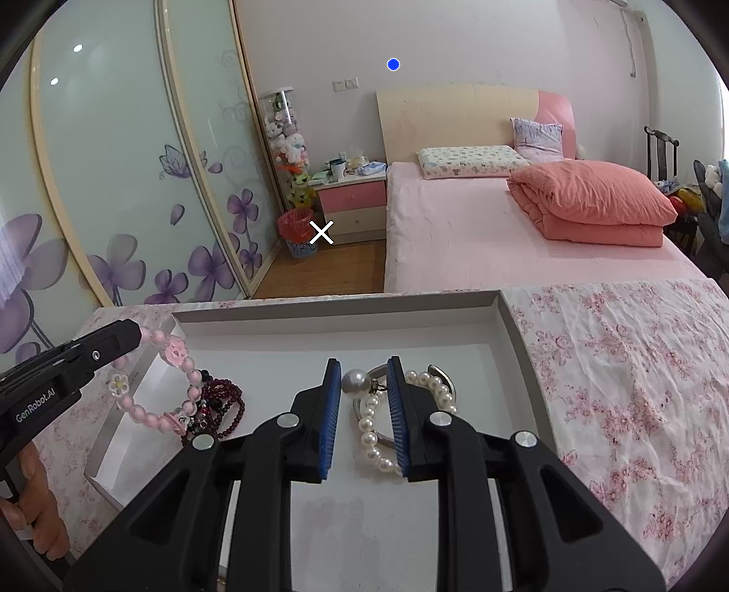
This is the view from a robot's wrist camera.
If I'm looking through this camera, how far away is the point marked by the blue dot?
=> 141 centimetres
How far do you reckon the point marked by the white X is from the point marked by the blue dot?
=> 134 centimetres
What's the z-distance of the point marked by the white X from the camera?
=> 200 centimetres
